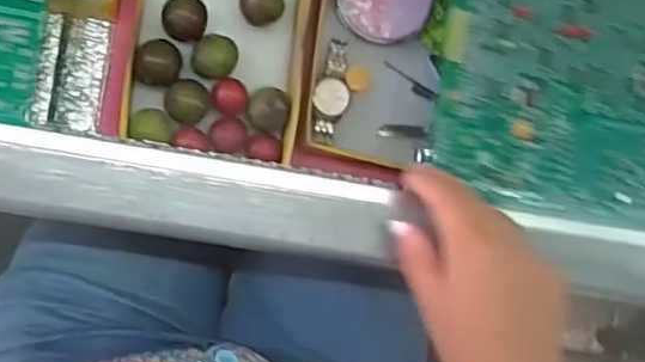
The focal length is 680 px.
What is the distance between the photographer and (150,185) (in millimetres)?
376

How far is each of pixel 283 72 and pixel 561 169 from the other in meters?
0.196

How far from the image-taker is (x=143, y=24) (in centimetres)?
46.6

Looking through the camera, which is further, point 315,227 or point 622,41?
point 622,41

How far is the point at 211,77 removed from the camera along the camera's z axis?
464 millimetres

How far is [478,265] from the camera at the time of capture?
371 millimetres

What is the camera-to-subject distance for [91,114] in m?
0.473

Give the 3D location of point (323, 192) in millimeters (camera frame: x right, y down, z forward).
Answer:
(-1, 7, 403)

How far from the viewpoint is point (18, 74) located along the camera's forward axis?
0.374m

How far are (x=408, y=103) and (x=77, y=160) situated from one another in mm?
251

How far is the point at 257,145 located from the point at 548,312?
21.4cm

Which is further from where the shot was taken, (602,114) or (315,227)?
(602,114)

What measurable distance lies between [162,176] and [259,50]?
0.144 m

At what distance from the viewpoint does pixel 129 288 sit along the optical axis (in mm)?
519

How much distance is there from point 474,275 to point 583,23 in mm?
200

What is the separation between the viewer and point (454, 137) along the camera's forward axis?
0.436m

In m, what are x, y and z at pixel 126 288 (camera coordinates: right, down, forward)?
(-0.156, 0.085, 0.517)

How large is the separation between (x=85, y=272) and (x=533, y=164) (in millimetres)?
333

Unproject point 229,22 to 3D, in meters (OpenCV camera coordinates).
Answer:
(-0.067, -0.110, 0.472)

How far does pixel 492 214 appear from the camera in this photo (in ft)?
1.303
